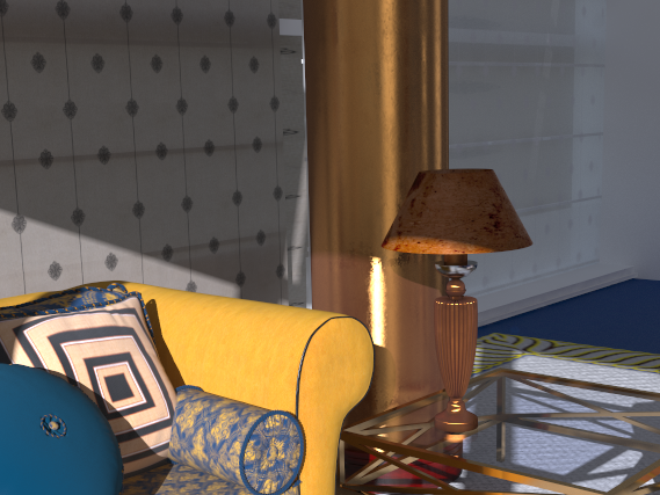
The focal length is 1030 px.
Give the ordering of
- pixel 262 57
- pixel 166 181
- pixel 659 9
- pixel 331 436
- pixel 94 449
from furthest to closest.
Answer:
pixel 659 9, pixel 262 57, pixel 166 181, pixel 331 436, pixel 94 449

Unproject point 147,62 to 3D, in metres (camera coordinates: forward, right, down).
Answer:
(4.87, -0.86, -0.87)

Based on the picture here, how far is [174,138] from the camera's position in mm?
5018

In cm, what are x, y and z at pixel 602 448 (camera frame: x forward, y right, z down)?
(1089, 286, 212)

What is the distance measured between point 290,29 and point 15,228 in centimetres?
206

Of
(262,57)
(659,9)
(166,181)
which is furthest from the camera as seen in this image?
(659,9)

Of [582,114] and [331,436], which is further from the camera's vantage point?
[582,114]

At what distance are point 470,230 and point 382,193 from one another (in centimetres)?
62

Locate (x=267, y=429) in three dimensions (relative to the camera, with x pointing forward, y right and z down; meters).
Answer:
(2.44, -0.15, 0.44)

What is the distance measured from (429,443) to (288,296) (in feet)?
19.3

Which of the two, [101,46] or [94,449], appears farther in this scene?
[101,46]

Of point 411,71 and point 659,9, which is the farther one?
point 659,9

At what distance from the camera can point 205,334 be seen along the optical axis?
9.18ft

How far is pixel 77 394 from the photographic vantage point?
2317 mm

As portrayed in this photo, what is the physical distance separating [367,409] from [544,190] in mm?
4263

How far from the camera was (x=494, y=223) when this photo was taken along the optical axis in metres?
2.95

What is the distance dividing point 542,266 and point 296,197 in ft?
8.09

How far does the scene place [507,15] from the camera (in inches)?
274

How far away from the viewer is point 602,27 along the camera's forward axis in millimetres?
7974

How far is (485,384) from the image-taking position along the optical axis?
11866mm

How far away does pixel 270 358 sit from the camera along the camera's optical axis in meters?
2.61

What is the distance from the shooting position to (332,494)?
2.67 meters

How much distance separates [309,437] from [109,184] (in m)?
2.48
